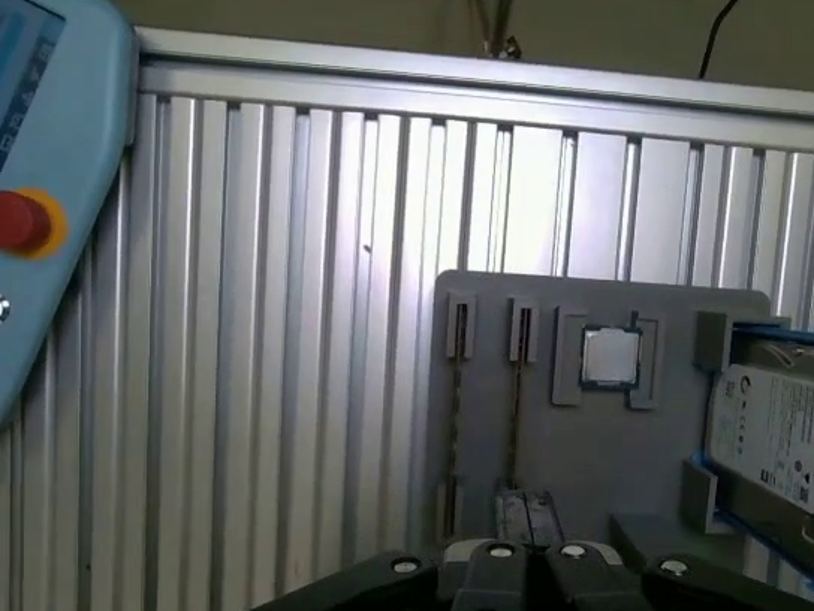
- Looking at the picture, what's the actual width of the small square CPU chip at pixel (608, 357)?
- About 1.3 inches
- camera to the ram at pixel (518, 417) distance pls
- About 14.0 inches
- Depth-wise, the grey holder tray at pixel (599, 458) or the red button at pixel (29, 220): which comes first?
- The red button
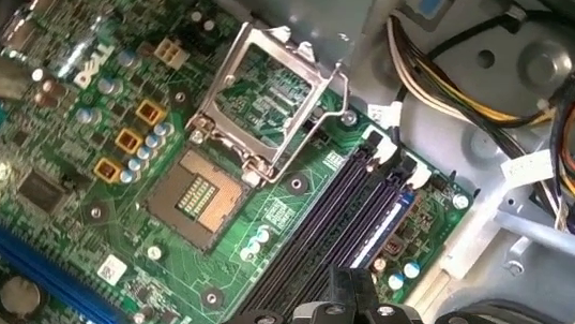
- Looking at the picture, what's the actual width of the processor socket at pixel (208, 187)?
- About 1.6 inches
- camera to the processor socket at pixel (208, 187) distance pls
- About 8.7 inches
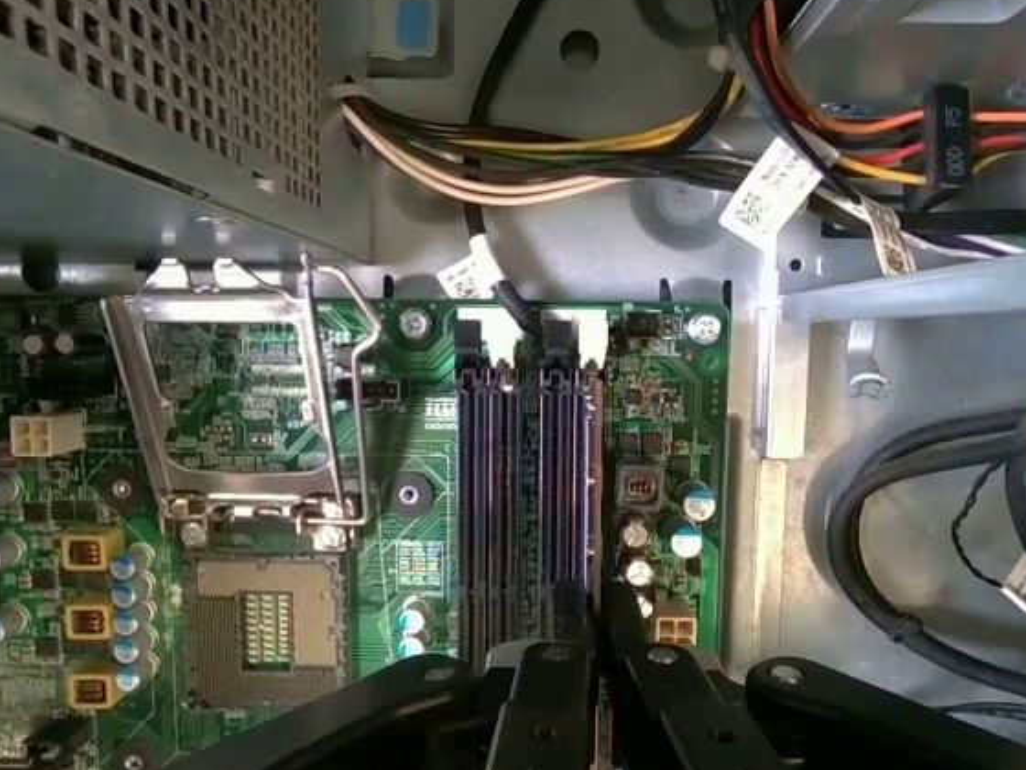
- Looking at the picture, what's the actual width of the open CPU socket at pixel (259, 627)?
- About 1.6 inches
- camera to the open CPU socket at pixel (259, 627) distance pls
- About 7.5 inches
